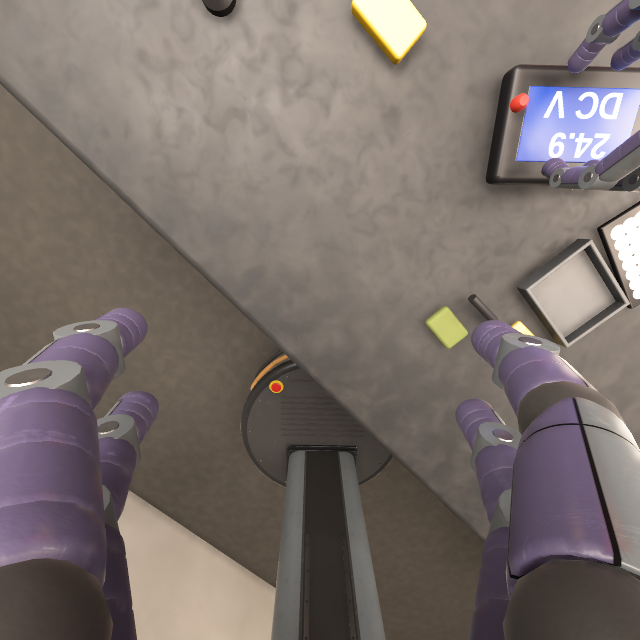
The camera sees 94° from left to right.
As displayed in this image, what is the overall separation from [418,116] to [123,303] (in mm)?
1224

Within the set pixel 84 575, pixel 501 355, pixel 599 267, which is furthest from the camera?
pixel 599 267

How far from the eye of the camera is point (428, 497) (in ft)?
4.994

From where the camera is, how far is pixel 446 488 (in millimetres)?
541

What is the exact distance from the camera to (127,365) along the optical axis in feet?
4.123

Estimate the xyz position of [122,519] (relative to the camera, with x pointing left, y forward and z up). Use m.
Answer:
(0.901, 1.357, -0.910)

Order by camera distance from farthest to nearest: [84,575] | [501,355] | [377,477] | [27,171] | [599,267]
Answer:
[377,477]
[27,171]
[599,267]
[501,355]
[84,575]

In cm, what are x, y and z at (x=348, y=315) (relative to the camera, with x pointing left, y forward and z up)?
(-4.2, 43.5, 0.7)

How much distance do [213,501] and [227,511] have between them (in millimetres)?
93

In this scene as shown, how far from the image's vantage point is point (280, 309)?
430 millimetres

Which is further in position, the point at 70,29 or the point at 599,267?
the point at 599,267

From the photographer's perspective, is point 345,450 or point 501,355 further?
point 345,450

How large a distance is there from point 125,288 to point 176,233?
94.9cm

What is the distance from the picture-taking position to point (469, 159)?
376 millimetres

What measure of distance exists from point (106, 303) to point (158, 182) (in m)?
1.027

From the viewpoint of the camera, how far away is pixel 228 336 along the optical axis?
1.227 meters

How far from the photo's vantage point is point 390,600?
5.784 feet

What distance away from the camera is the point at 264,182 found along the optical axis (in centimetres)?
37.8

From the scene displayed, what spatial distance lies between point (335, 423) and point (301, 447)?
156 millimetres

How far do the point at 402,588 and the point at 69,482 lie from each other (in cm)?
233.9

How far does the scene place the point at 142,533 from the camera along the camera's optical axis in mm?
1380

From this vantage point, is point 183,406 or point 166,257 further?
point 183,406

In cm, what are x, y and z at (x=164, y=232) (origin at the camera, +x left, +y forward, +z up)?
(20.6, 39.5, 11.6)
